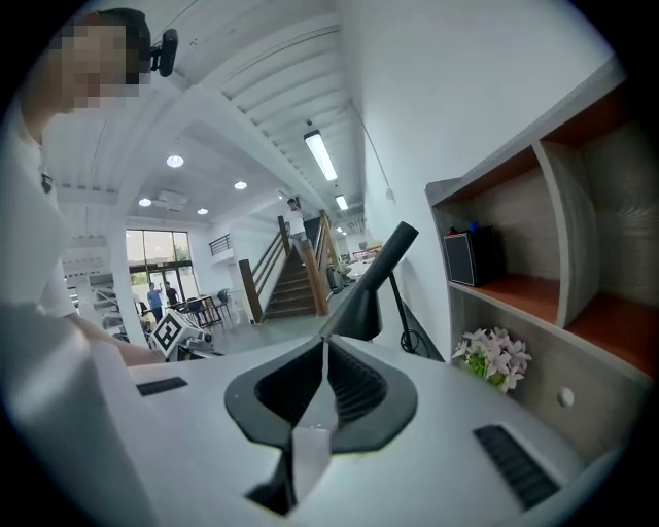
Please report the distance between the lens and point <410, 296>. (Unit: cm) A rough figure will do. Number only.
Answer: 160
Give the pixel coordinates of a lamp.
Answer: <368, 296>
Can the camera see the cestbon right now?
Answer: No
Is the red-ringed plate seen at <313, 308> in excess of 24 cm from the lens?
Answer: Not in frame
